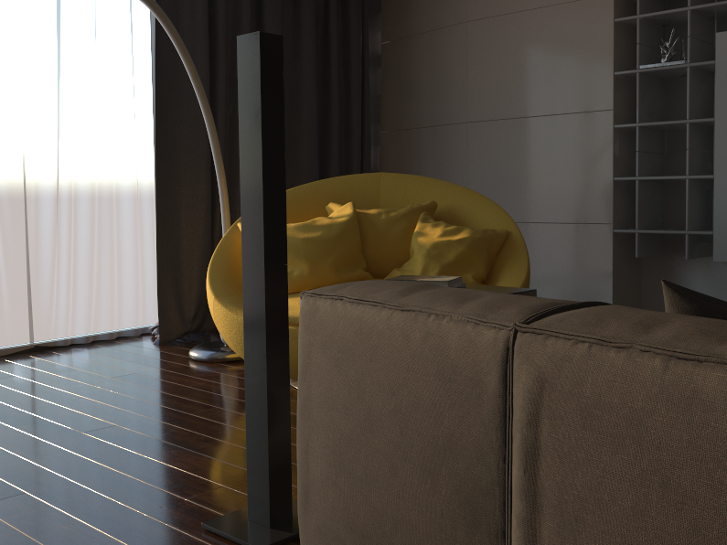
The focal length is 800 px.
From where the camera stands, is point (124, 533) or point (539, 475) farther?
point (124, 533)

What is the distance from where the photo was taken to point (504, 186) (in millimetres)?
5369

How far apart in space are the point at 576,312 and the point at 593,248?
3.83m

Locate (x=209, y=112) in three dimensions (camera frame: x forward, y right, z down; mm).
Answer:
(4257, -780, -827)

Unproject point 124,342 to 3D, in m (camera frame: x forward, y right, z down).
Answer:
(5.13, -1.43, 0.42)

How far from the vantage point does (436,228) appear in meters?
3.91

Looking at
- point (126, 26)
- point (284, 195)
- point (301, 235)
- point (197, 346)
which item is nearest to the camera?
point (284, 195)

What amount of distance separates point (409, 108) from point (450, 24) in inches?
29.2

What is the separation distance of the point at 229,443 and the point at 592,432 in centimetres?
204

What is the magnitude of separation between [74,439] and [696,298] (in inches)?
96.5

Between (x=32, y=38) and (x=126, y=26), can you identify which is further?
(x=126, y=26)

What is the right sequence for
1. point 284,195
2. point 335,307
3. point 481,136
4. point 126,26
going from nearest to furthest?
point 335,307 → point 284,195 → point 126,26 → point 481,136

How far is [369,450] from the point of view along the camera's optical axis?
60.1 inches

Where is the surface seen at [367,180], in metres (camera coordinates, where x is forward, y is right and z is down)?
(4.39, 0.02, -0.50)

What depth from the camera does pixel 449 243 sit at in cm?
377

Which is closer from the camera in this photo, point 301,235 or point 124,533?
point 124,533

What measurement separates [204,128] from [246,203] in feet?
10.4

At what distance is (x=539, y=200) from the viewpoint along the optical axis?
203 inches

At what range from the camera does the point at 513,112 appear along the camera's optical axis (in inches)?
207

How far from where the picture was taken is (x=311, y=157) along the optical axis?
585 cm

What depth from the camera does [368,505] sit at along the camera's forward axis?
5.03ft

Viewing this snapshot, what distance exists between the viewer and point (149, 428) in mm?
3183

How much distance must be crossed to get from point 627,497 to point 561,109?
429 cm
